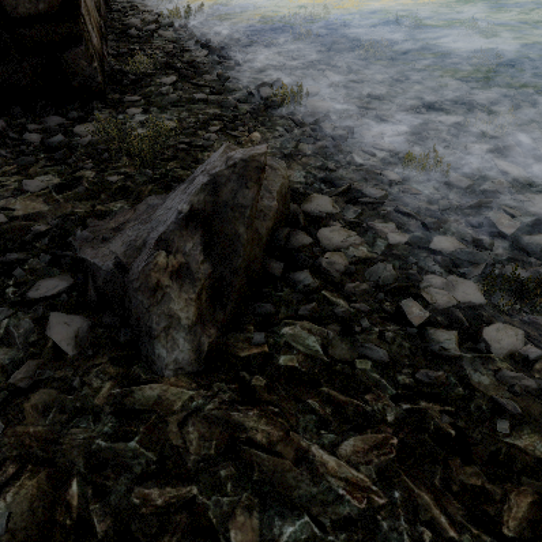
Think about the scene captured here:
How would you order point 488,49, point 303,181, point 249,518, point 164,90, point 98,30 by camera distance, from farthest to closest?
1. point 488,49
2. point 98,30
3. point 164,90
4. point 303,181
5. point 249,518

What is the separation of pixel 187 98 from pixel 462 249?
2.83 meters

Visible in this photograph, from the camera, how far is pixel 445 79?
505 cm

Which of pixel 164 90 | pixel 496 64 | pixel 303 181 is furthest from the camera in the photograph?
pixel 496 64

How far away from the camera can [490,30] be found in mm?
6890

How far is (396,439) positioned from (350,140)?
2.60 metres

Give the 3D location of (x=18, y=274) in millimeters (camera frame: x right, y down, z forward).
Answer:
(-1180, 16, 1889)

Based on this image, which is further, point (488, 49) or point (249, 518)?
point (488, 49)

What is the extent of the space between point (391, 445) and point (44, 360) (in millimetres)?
1279

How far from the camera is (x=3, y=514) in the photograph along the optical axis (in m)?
1.11

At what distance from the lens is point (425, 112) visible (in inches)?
166

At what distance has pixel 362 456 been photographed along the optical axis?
145 centimetres

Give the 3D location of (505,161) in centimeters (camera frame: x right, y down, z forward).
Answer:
(164, -77, 339)

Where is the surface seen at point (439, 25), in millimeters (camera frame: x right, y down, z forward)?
(2518, -3778, 7260)

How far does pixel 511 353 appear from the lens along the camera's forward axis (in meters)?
1.92

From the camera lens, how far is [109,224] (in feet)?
7.54

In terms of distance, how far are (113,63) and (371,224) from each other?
146 inches

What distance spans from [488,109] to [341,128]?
1.48m

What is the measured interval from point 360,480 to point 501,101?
4234mm

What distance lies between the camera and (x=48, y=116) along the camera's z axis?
3444 millimetres

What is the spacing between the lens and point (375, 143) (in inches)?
138

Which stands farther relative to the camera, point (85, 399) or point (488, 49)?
point (488, 49)

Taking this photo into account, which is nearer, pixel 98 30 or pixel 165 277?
pixel 165 277
